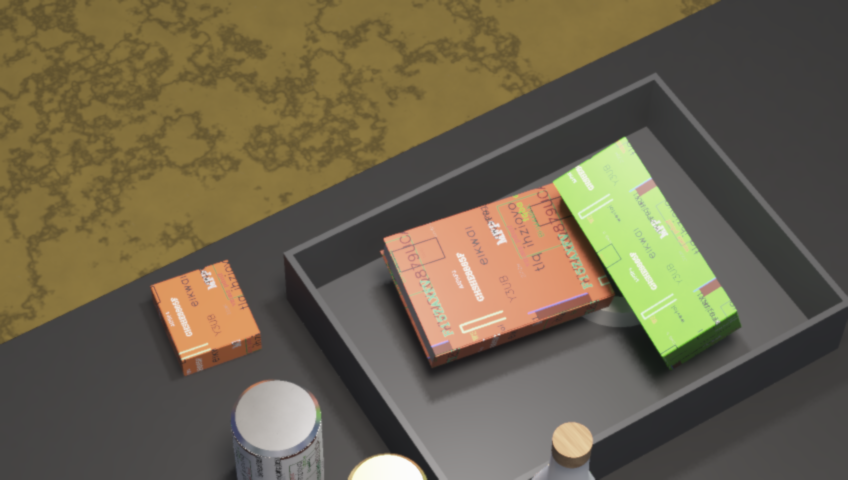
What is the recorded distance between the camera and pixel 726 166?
1.939 meters

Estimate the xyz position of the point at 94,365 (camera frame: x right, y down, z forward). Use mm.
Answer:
(-293, 112, 1894)

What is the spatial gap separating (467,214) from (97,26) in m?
1.454

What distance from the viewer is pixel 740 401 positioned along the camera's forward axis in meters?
1.880

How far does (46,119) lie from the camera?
10.211 feet

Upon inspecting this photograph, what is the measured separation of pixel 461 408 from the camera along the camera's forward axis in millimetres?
1870

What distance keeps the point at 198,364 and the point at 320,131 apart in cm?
125.5

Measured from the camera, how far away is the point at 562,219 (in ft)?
6.252

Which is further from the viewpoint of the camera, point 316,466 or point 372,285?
point 372,285

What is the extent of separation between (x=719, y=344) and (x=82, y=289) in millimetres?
1270

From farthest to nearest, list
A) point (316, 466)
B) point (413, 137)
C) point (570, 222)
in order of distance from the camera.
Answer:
point (413, 137) → point (570, 222) → point (316, 466)

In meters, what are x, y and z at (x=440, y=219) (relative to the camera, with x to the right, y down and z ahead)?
(0.015, -0.019, 1.968)

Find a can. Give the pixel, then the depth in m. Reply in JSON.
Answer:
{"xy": [277, 432], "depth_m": 1.732}

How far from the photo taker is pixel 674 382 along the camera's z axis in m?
1.888

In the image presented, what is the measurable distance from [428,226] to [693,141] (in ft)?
0.900

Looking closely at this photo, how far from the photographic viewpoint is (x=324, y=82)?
3159 mm

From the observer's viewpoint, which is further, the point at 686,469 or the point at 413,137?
the point at 413,137

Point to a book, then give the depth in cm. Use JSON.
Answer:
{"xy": [495, 274], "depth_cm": 187.4}

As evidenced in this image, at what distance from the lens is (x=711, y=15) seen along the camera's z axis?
7.009 ft
